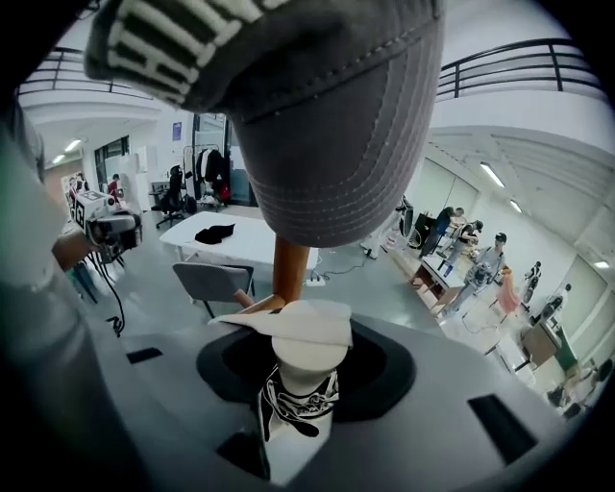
Measured from the camera, the farther of the spot at pixel (414, 241) and the spot at pixel (363, 300) is the spot at pixel (414, 241).
The z-distance from the camera to the spot at pixel (193, 290) is 2 ft.
Measured from the camera, the farther of the spot at pixel (415, 209) and the spot at pixel (321, 264) is the spot at pixel (415, 209).
In this photo, of the spot at pixel (202, 159) and the spot at pixel (420, 166), the one closer to the camera is the spot at pixel (202, 159).
The spot at pixel (193, 290) and the spot at pixel (202, 159) sit about 10 ft from each other.
A straight line from the spot at pixel (420, 166) to the spot at pixel (414, 241) would be 6 ft long.
